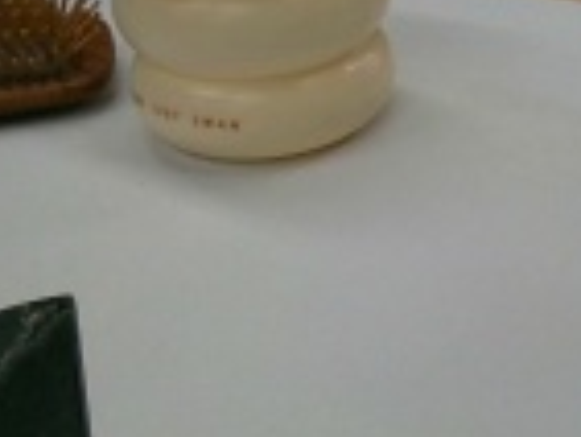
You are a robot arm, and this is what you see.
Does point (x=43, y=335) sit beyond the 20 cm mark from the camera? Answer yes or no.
No

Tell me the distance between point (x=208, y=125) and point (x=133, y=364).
Approximately 10.5 cm

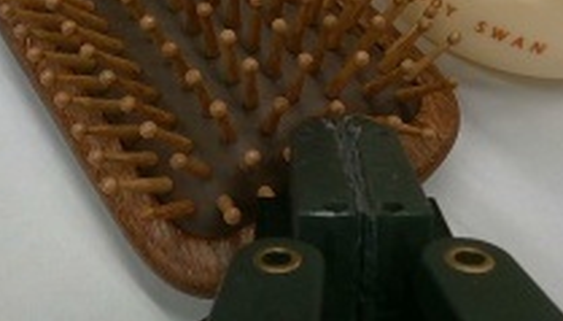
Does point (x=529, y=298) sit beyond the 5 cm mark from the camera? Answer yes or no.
Yes

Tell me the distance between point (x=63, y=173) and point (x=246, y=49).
Approximately 5.3 cm

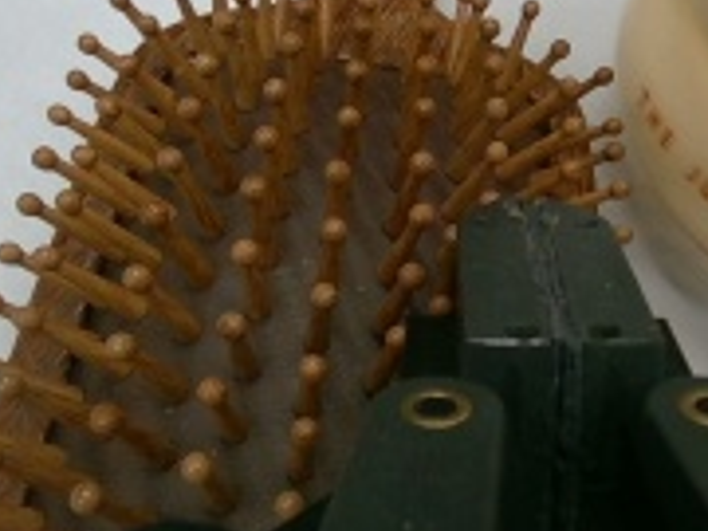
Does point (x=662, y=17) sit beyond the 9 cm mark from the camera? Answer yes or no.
Yes

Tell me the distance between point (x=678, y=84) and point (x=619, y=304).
Approximately 6.8 cm

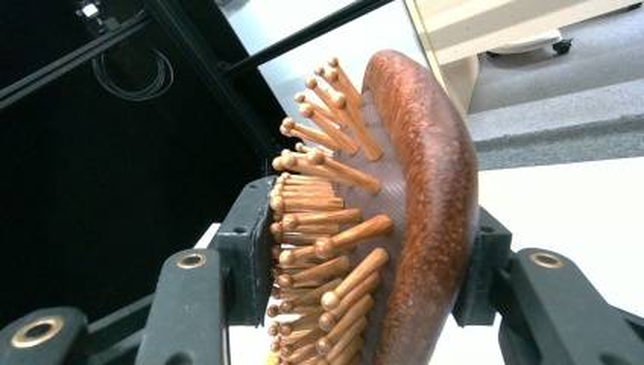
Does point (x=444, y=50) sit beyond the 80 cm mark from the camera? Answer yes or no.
Yes

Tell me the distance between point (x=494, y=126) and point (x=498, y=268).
Approximately 142.8 cm

